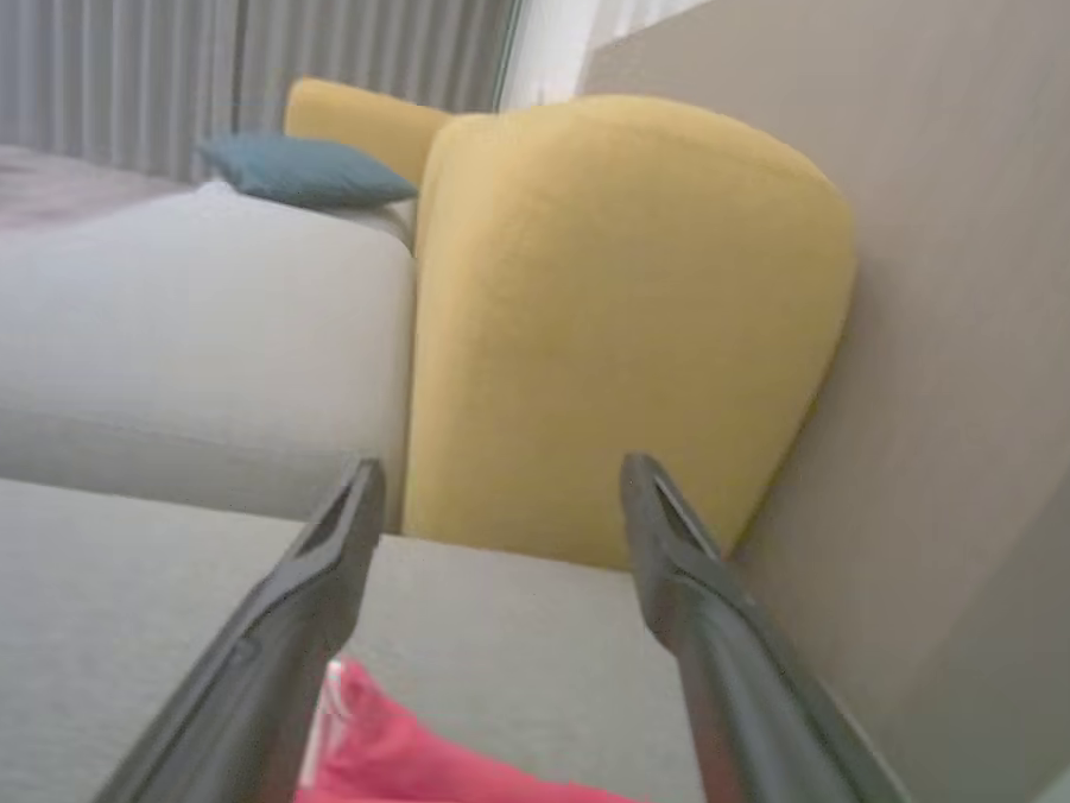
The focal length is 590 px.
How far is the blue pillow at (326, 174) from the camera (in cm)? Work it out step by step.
Physical size: about 54.2 cm
Edges: (208, 160), (413, 185)
Size in pixels = sqrt((413 - 208)^2 + (185 - 160)^2) = 207 px
Distance = focal length * physical size / size in pixels = 590 * 54.2 / 207 = 154.5 cm
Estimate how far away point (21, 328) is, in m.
0.529
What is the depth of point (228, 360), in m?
0.575
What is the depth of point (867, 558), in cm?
42.5
